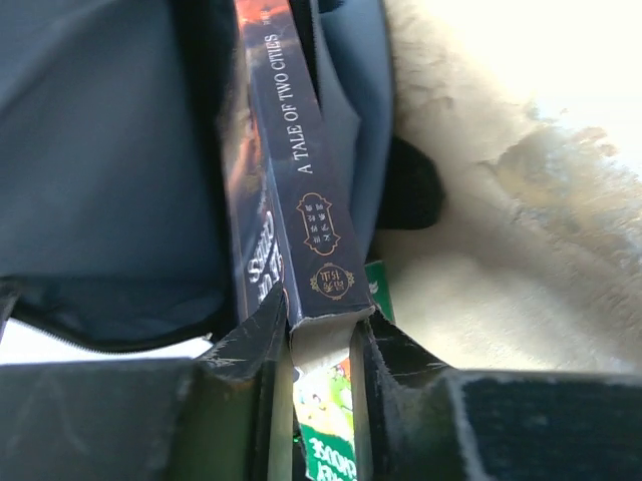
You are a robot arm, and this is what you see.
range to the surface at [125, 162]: 23.6 cm
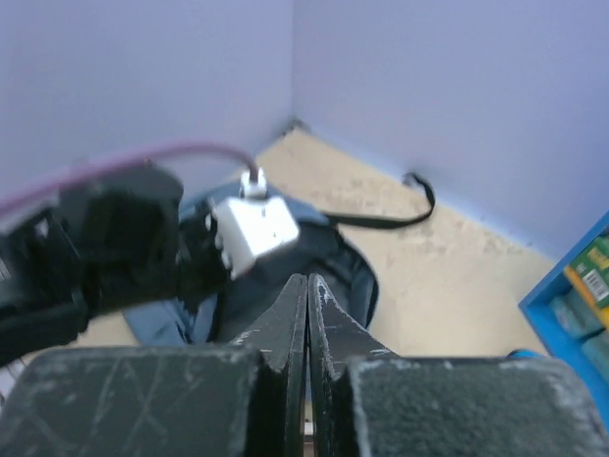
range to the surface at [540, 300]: 62.4 cm
